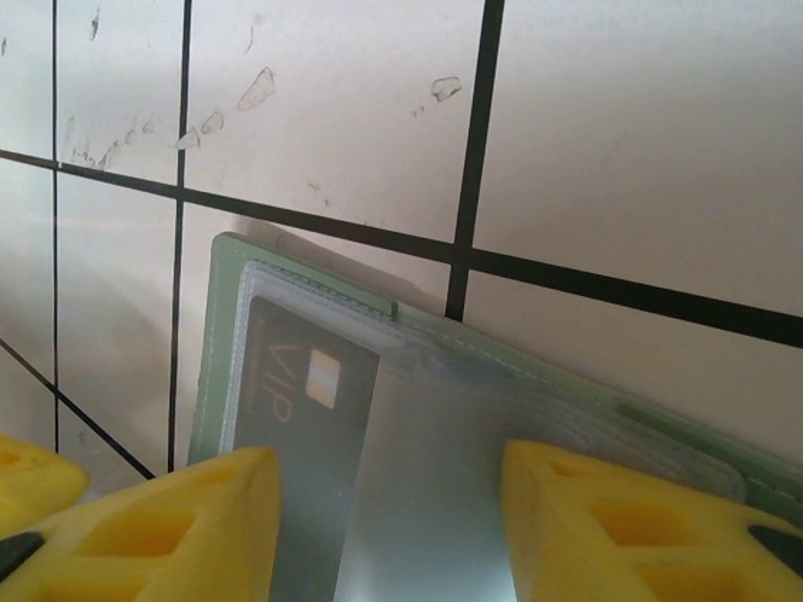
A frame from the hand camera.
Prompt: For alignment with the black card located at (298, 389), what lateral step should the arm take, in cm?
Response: left 2.0 centimetres

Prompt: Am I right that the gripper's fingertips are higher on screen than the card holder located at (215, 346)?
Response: no

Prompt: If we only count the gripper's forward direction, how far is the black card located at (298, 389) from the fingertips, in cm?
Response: 3.1 centimetres

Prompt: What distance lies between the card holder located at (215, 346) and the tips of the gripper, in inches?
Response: 2.8 inches

